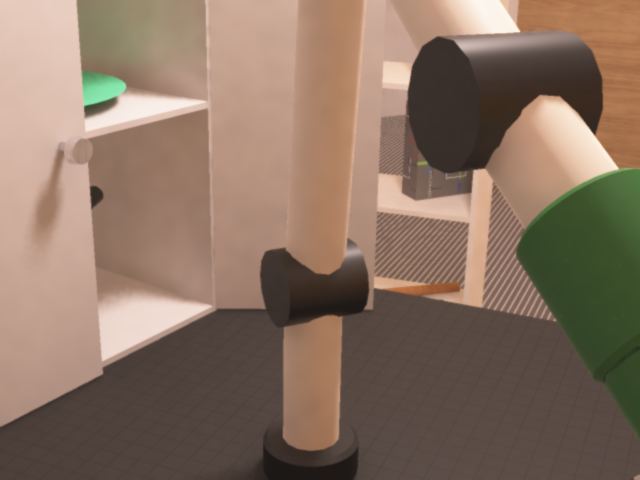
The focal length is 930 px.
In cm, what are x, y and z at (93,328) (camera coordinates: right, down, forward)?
(-22.9, 8.9, 94.1)

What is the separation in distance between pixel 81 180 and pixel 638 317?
636 mm

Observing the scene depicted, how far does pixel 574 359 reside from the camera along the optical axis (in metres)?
1.02

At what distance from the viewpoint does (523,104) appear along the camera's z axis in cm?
41.7

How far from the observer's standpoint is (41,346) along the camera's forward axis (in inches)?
35.03

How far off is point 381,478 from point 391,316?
1.084 ft

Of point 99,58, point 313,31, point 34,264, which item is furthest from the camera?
point 99,58

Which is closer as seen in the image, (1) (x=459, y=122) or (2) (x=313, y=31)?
(1) (x=459, y=122)

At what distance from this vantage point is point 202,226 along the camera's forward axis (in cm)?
109.1

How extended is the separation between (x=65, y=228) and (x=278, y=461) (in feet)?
0.99

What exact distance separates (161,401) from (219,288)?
0.22 m

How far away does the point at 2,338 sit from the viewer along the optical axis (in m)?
0.85

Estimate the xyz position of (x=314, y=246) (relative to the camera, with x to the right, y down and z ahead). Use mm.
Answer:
(-4, 5, 717)

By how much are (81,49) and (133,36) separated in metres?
0.09

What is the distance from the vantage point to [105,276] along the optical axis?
1.20 meters

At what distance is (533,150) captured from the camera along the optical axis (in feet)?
1.34

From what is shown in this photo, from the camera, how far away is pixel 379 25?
1009mm

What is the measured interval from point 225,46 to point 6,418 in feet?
1.46

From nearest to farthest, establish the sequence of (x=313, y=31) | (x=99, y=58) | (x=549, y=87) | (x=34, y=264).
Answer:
(x=549, y=87), (x=313, y=31), (x=34, y=264), (x=99, y=58)

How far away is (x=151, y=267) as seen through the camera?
3.817ft

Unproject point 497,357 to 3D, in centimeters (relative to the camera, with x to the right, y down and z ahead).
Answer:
(19.5, 12.9, 102.4)

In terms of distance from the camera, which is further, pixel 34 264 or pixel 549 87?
pixel 34 264
